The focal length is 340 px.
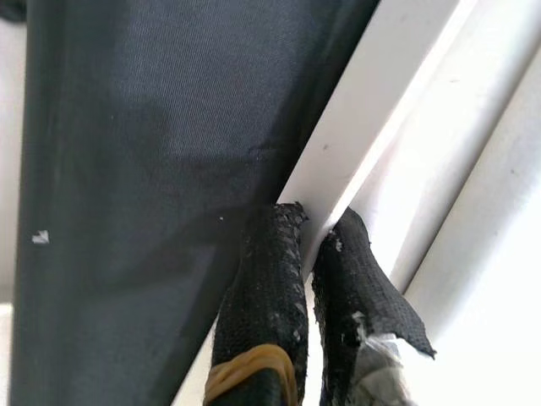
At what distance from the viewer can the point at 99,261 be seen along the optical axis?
11.2cm

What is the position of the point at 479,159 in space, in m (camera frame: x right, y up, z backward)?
(0.056, 0.011, -0.091)

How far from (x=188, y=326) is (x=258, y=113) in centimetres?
8.7

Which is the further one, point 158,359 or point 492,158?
point 158,359

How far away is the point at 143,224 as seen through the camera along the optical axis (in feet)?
0.363

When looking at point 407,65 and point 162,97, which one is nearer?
point 407,65

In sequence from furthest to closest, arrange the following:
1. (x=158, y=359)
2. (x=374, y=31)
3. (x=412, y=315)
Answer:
1. (x=158, y=359)
2. (x=374, y=31)
3. (x=412, y=315)

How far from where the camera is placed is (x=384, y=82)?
3.03 inches

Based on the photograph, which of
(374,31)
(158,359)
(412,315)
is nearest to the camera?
(412,315)

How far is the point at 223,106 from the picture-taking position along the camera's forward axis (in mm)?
100

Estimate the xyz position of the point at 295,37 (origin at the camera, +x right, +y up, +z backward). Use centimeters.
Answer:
(0.7, 4.8, -10.0)

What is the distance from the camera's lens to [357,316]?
0.061 m

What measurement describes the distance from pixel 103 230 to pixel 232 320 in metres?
0.068

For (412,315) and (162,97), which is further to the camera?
(162,97)

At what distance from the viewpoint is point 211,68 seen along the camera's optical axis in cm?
10.1

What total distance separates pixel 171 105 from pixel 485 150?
0.086 meters

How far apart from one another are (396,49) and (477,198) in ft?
0.145

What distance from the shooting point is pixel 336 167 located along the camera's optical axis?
8.2cm

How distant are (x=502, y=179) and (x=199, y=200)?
0.084m

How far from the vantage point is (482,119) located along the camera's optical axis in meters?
0.089

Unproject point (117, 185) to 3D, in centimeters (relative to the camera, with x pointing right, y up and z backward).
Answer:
(-4.6, 0.5, -10.3)

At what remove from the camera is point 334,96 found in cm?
9.0

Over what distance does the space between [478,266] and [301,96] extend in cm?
6.8
